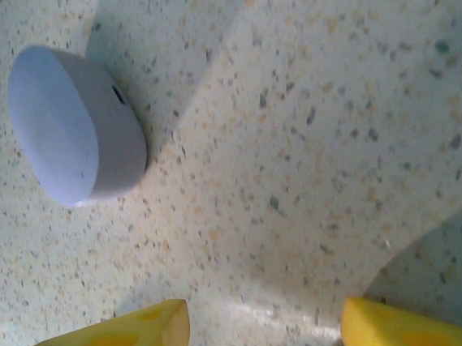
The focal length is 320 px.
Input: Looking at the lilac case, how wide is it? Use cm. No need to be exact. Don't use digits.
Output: Four centimetres.
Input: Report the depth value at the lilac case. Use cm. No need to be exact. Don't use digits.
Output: Ten centimetres.
